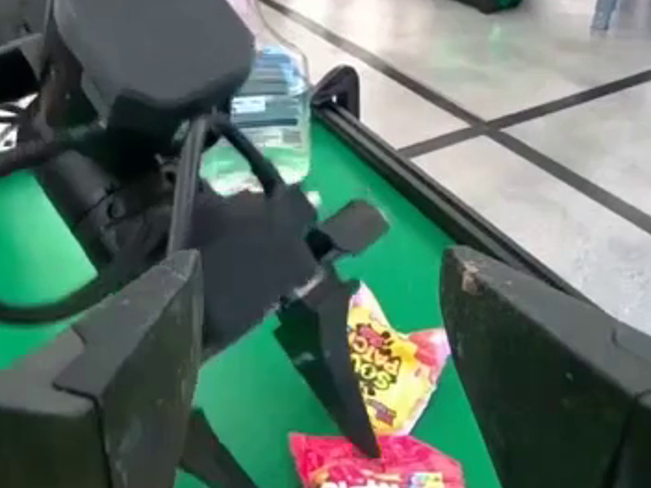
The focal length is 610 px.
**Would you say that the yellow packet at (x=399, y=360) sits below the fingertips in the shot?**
Yes.

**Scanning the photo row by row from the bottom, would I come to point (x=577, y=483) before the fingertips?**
Yes.

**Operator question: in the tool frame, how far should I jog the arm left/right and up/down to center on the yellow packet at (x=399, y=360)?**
2.6 in to the right and 6.1 in down.

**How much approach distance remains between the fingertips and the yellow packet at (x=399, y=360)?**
7.2 in.

